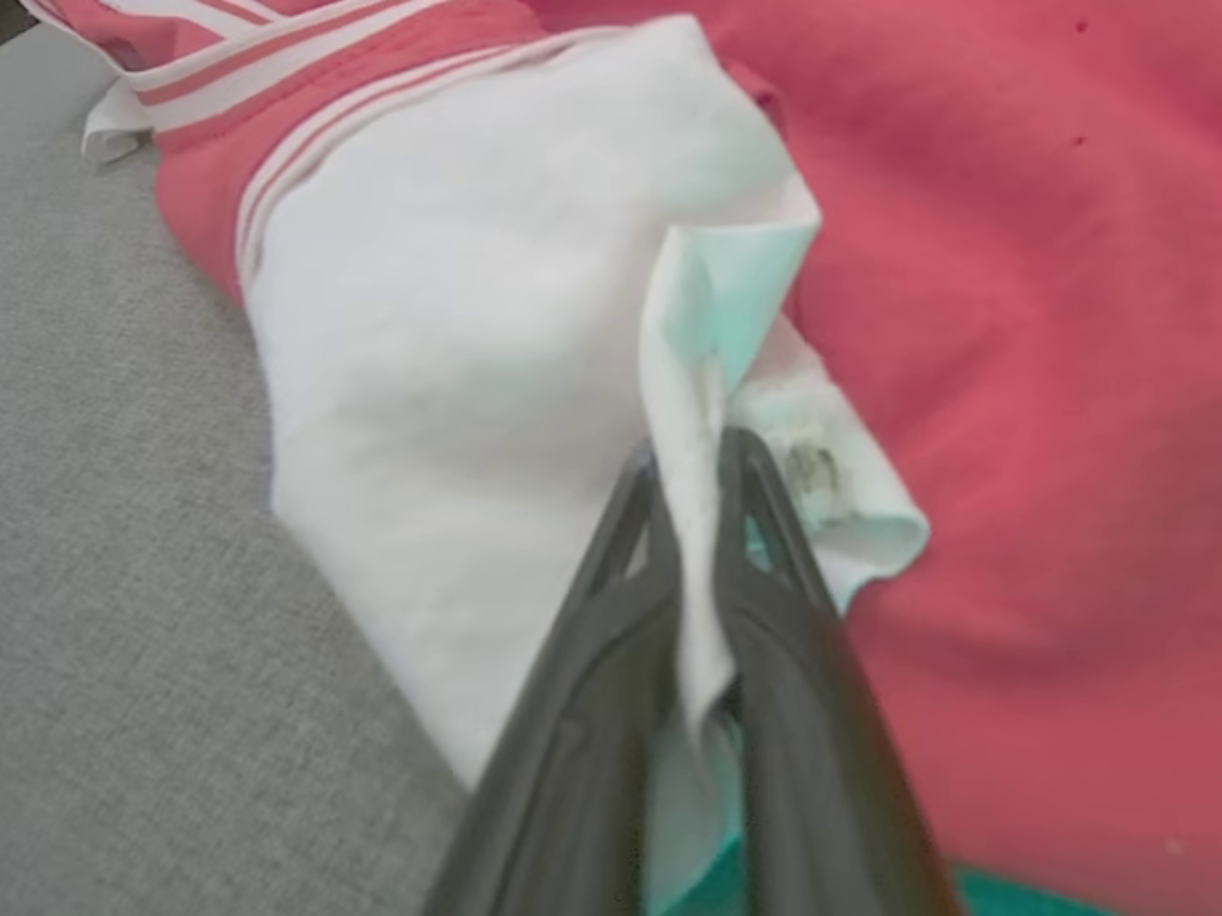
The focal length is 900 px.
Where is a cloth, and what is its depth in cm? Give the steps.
Position in the image: (528, 207)
Opposite edges: (273, 434), (789, 164)
Apparent span = √((789 − 273)² + (434 − 164)²) = 582 px
Real span ≈ 6.7 cm
Distance = focal length × real span ÷ apparent span = 900 × 6.7 ÷ 582 = 10.4 cm
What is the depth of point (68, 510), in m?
0.153
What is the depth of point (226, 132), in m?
0.196
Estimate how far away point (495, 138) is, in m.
0.115
